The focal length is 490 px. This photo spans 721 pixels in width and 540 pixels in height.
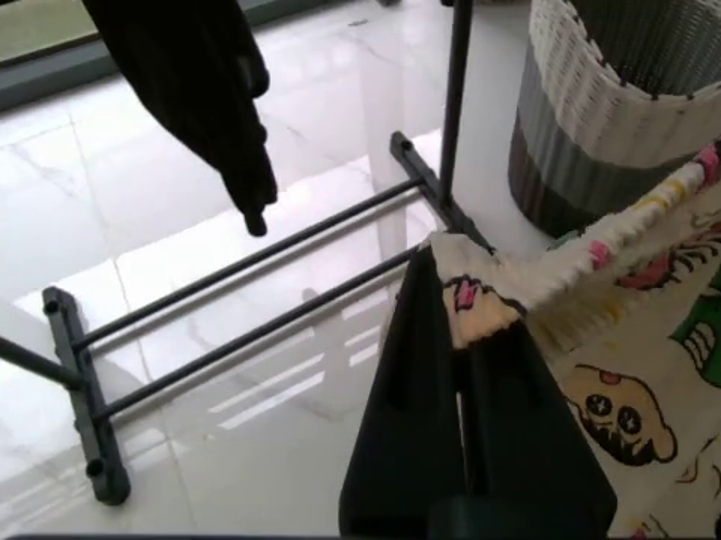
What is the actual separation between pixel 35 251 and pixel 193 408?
46.6 centimetres

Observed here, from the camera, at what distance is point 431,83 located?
115.9 centimetres

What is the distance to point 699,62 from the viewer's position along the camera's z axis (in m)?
0.80

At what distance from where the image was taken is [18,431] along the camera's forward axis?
0.81 meters

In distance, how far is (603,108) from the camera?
1.840 feet

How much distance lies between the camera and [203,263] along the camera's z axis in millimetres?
950

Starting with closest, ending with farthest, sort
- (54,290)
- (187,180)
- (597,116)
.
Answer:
(597,116), (54,290), (187,180)

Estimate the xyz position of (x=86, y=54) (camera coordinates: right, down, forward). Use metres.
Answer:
(-0.623, -0.493, 1.177)

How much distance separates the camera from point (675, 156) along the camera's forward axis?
0.62 metres

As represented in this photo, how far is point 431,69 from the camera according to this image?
118.2 centimetres

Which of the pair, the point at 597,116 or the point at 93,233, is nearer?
the point at 597,116

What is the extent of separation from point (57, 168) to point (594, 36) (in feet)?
3.67

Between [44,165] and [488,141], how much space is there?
0.95m

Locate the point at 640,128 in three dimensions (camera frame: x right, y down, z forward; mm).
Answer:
(329, -167, 550)

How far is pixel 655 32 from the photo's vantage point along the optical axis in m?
0.87

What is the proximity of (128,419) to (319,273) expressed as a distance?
1.275ft

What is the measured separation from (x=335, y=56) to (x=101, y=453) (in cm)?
97.8

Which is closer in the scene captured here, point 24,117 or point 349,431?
point 349,431

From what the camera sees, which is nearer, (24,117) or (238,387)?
(238,387)

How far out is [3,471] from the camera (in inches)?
30.89

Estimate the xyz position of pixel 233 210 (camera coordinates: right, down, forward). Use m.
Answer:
(-0.250, -0.118, 1.006)

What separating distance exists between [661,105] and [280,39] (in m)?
1.00

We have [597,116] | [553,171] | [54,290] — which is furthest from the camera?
[54,290]
